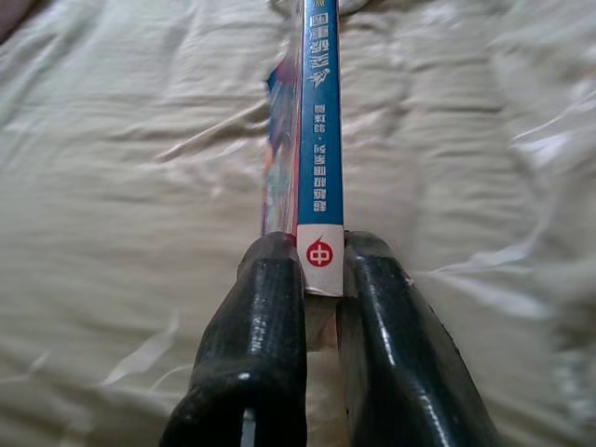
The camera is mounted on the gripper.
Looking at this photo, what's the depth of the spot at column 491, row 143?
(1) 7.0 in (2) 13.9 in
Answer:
2
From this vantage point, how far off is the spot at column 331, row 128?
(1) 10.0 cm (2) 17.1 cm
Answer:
1
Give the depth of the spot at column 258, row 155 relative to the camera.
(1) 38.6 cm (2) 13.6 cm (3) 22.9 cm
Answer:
1
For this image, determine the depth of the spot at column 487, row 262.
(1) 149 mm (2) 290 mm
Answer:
2
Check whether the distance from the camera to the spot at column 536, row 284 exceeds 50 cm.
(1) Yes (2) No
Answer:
2
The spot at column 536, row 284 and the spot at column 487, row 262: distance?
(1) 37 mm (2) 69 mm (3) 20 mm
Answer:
1
